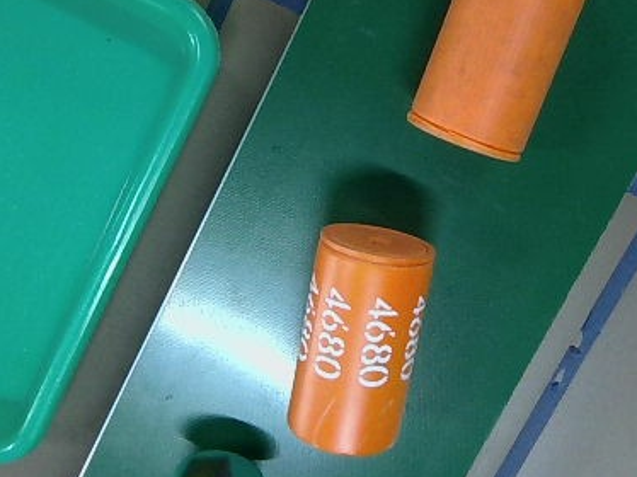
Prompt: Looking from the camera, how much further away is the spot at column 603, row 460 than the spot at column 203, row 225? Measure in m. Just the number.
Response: 0.079

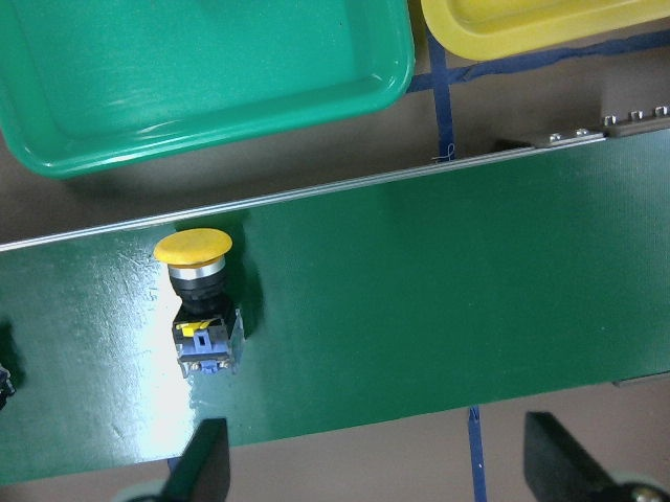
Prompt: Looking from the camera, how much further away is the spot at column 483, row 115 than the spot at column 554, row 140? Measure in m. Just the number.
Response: 0.058

